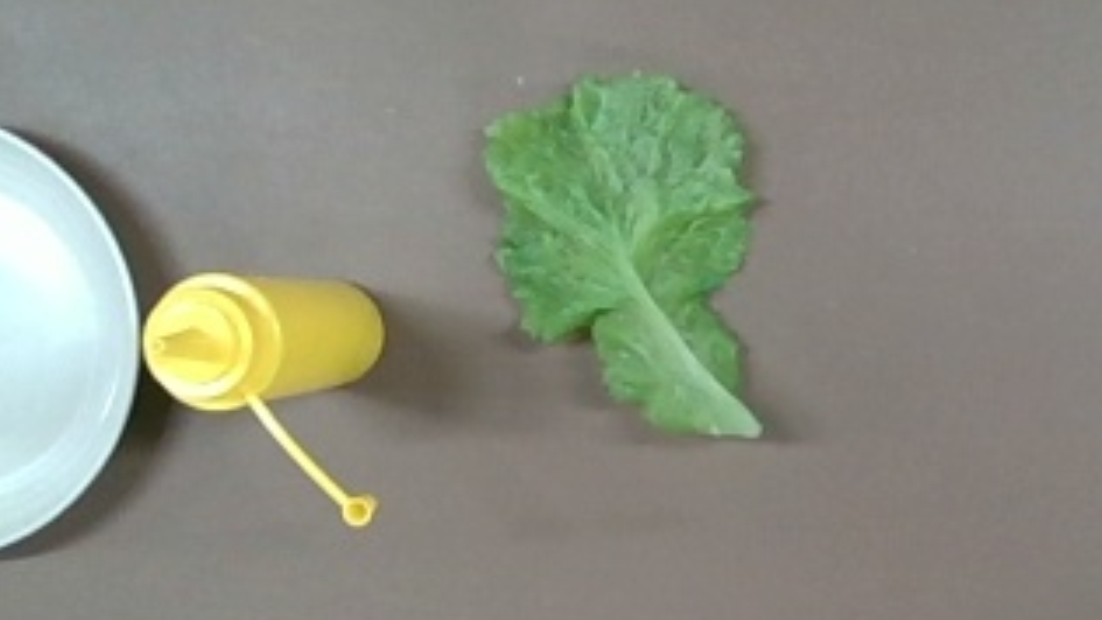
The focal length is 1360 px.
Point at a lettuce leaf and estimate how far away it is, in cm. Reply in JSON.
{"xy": [624, 194], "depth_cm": 58.2}
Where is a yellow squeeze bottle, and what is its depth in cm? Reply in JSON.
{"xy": [236, 338], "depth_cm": 41.6}
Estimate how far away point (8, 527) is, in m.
0.596
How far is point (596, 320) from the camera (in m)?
0.583
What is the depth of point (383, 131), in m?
0.601
